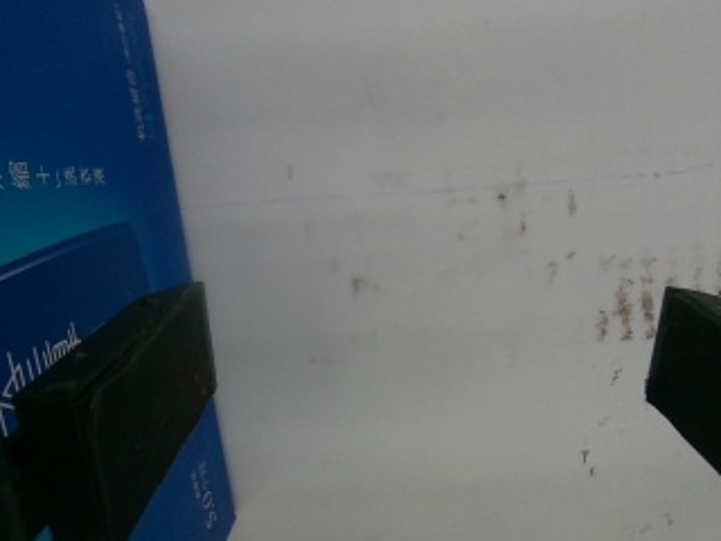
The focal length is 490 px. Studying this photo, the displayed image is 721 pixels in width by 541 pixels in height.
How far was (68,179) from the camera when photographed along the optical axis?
5.67 inches

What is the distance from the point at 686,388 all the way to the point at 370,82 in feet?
0.56

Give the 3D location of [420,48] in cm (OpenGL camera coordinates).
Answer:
(2.6, 9.4, -20.6)

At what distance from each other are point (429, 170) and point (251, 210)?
0.270 ft

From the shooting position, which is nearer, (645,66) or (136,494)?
(136,494)

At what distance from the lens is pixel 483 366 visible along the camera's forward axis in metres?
0.23

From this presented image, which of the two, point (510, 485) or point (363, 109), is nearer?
point (363, 109)

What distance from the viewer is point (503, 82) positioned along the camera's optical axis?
0.680 feet

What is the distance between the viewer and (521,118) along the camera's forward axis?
21.0 centimetres

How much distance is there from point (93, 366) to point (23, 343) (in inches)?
2.84

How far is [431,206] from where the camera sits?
219 mm

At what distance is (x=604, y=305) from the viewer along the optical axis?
225mm

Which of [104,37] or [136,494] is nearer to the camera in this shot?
[136,494]

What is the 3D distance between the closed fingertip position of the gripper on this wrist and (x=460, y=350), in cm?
12.9

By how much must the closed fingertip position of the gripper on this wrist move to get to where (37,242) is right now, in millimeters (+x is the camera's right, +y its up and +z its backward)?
(-98, 14, -17)

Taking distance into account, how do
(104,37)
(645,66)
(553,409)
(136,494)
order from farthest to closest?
1. (553,409)
2. (645,66)
3. (104,37)
4. (136,494)

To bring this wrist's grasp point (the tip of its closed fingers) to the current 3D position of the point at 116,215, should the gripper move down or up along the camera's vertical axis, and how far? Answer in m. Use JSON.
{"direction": "up", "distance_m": 0.025}

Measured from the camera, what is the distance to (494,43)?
20.4cm

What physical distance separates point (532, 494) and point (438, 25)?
0.23 metres

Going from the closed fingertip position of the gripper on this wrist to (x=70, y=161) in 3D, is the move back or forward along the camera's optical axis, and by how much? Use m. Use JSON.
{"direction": "forward", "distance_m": 0.034}

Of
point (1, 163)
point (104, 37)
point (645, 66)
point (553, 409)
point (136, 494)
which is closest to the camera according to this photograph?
point (136, 494)

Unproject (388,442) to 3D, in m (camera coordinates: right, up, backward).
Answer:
(0.014, -0.086, -0.244)

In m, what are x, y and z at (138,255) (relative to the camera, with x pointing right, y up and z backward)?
(-0.081, 0.005, -0.181)

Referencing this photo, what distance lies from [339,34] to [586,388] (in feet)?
0.66

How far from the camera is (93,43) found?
16.4 cm

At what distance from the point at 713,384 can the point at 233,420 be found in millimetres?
216

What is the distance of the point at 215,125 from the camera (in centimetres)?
21.6
